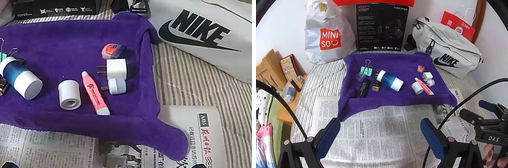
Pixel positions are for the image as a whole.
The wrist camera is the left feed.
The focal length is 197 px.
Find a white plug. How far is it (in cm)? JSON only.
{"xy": [116, 68], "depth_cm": 28.0}
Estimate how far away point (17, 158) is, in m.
0.242
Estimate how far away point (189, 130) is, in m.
0.246
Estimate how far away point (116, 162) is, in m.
0.236
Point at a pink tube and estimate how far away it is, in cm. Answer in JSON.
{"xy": [95, 93], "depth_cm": 27.3}
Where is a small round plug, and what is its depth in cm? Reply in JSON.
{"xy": [116, 86], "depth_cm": 26.8}
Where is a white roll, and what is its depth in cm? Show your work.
Position in the image: (70, 94)
Edges: (58, 96), (80, 93)
Size in pixels = √((80 − 58)² + (96 − 93)²) = 22 px
Real size ≈ 2.8 cm
Distance = focal length × real size / size in pixels = 197 × 2.8 / 22 = 25.1 cm
